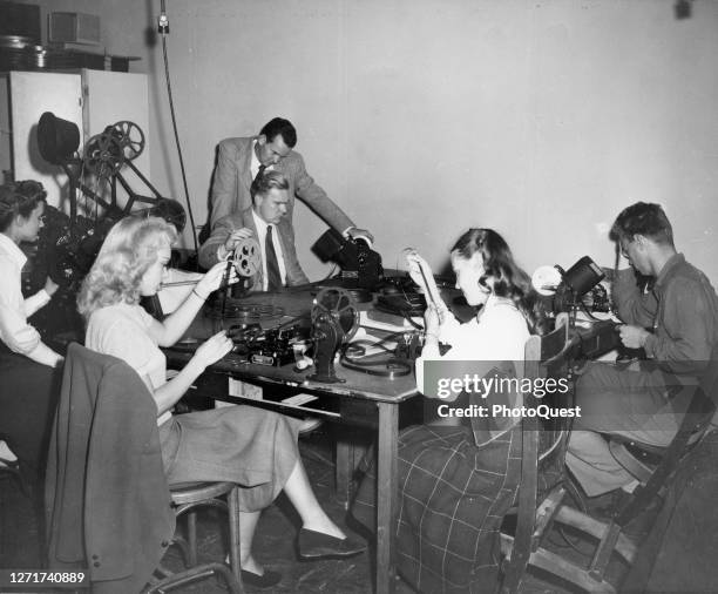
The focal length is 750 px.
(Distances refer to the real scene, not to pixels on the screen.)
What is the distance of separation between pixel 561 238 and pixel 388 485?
8.61ft

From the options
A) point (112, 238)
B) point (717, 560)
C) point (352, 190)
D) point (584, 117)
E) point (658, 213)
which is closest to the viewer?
point (717, 560)

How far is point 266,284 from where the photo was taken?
418cm

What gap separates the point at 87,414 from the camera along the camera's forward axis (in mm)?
1967

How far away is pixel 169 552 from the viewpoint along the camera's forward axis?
293 centimetres

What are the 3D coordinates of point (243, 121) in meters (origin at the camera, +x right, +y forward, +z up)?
(-0.86, 5.55, 1.30)

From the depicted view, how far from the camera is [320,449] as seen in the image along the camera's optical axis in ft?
12.7

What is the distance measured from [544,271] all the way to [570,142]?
957 millimetres

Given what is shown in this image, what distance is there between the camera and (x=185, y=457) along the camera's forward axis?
2330 millimetres

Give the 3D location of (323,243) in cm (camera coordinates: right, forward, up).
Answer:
(-20, 423, 30)

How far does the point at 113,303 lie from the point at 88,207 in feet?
10.9

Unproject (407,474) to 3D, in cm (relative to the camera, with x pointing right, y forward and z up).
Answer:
(15, 236, -56)

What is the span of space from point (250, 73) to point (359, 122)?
975mm

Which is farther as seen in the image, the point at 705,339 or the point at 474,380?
the point at 705,339

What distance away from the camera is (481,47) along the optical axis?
4574 mm

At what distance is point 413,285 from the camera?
3.80 metres

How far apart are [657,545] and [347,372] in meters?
1.08

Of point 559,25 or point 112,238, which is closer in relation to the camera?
point 112,238

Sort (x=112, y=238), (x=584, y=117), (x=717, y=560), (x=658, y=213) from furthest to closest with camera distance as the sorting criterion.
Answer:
1. (x=584, y=117)
2. (x=658, y=213)
3. (x=112, y=238)
4. (x=717, y=560)

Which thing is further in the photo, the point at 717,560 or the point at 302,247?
the point at 302,247

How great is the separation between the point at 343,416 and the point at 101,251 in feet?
3.12

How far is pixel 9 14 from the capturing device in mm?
5820

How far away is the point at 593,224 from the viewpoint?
14.4ft
